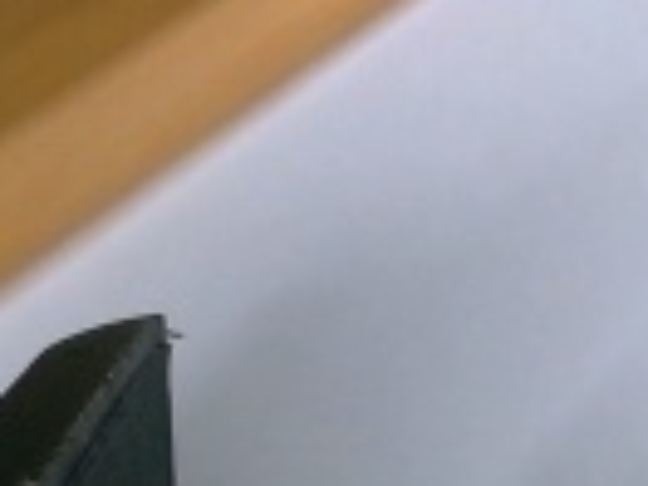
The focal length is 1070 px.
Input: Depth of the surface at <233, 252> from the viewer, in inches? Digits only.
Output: 7.4
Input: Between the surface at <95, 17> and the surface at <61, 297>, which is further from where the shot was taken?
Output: surface at <95, 17>
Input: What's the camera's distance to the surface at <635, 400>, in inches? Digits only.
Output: 6.7
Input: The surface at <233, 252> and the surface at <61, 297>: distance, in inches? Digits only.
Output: 1.2
